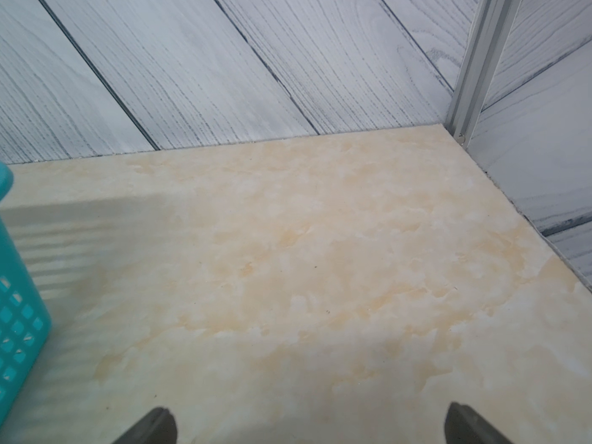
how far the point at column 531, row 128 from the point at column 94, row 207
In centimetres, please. Close to 46.9 centimetres.
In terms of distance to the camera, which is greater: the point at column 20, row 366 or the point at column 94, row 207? The point at column 94, row 207 is further away.
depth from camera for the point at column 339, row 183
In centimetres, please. The depth is 30.8 centimetres.
